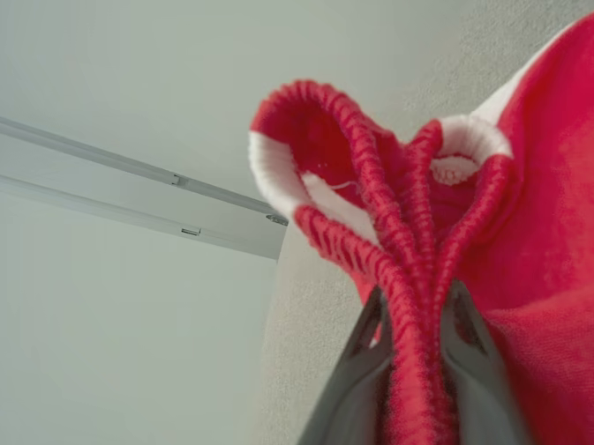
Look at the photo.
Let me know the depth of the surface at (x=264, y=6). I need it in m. 0.74
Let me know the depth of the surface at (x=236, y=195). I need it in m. 1.35
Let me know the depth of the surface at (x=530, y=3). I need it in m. 0.27
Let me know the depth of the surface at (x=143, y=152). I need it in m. 1.26
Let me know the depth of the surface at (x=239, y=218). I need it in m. 1.32
